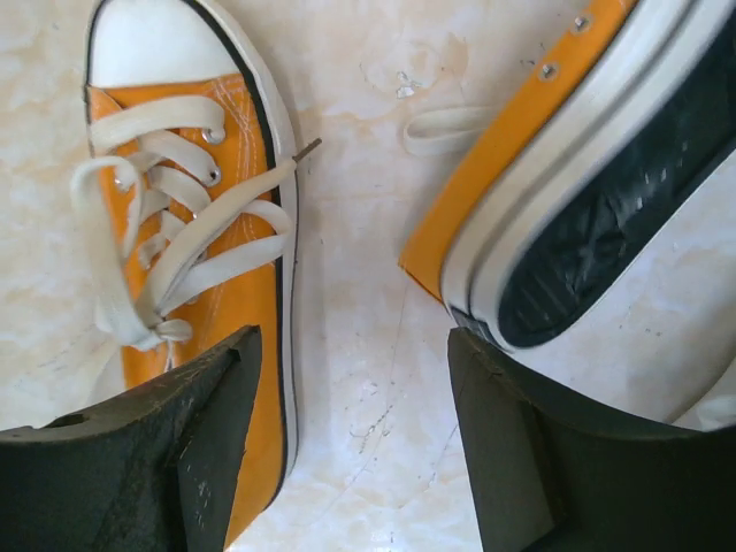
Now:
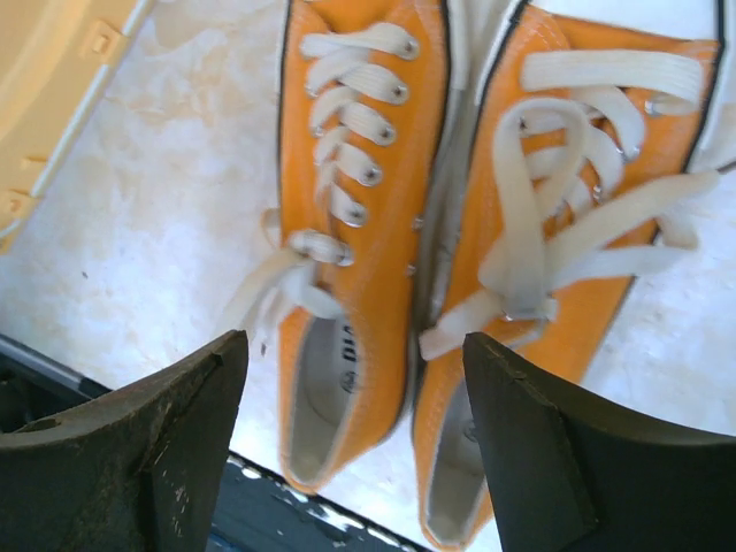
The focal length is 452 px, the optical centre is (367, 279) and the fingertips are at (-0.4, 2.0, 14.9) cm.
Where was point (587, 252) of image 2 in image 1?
[179, 272]
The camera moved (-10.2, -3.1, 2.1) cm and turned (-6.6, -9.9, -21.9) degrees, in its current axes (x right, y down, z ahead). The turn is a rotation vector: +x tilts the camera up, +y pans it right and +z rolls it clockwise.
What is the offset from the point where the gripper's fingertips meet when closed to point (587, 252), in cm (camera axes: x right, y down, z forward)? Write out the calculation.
In image 1: (179, 272)
Lens distortion: small
Corrected for the turn = (179, 272) rotated by (6.6, 9.9, 21.9) degrees = (286, 169)
Disparity in x = 286 - 587 = -301 px
Pixels from centre = 286 - 367 = -81 px
Depth = (focal length * move right - pixels from centre * move ahead) / disparity = (452 * (-10.2) - (-81) * 2.1) / (-301) = (-4610.4 - (-170.1)) / (-301) = -4440.3 / (-301) = 14.8 cm
Right of the camera = (x - centre x) * depth / focal length = (587 - 367) * 14.8 / 452 = 7.2 cm
Down from the camera = (y - centre y) * depth / focal length = (252 - 279) * 14.8 / 452 = -0.9 cm
Offset = (right, down, depth) - fingertips = (7.2, -0.9, 14.8) - (-0.4, 2.0, 14.9) = (7.6, -2.9, -0.1) cm
If I closed now, would that point be between the fingertips? no
